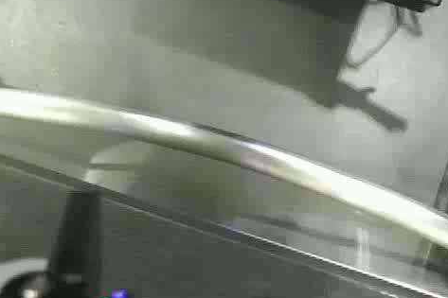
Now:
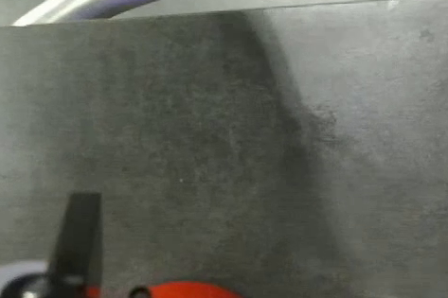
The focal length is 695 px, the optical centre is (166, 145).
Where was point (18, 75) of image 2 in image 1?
out of view
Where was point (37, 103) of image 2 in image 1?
out of view
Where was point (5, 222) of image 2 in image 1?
out of view
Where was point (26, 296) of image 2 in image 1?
on the gripper
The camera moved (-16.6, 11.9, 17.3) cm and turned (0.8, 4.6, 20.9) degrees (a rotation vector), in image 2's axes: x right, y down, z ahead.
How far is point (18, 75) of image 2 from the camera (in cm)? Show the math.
Match in image 1: out of view, so can't triangulate
Depth by eye ≈ 28.4 cm
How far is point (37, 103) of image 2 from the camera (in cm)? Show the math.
Match in image 1: out of view, so can't triangulate
Depth by eye ≈ 28.5 cm
